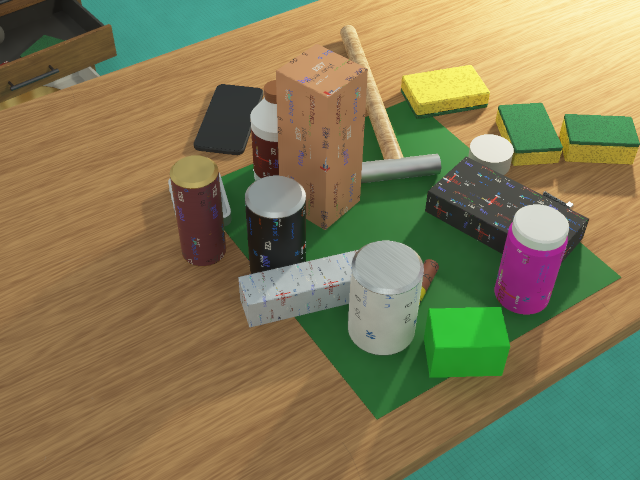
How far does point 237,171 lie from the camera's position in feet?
3.739

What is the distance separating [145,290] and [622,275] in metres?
0.559

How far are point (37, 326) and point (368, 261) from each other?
37.9 centimetres

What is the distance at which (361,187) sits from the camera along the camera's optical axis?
1.121 metres

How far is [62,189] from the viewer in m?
1.114

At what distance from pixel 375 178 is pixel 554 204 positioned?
22.5 centimetres

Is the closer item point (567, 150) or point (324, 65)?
point (324, 65)

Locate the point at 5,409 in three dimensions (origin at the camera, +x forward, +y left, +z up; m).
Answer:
(0.888, 0.322, -0.174)

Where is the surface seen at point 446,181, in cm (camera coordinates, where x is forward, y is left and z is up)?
(107.7, -15.7, 7.3)

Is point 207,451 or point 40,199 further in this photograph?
point 40,199

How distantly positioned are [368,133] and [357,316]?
1.210 feet

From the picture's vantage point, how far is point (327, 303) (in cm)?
97.4

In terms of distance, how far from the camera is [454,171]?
3.577 feet

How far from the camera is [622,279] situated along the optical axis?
40.08 inches

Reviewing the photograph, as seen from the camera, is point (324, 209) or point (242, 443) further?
point (324, 209)

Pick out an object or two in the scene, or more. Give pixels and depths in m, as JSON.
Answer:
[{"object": "can", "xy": [384, 297], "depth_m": 0.863}, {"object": "box", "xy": [322, 130], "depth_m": 0.957}]

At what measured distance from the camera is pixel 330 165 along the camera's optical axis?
0.997 m

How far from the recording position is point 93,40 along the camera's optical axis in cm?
237.4
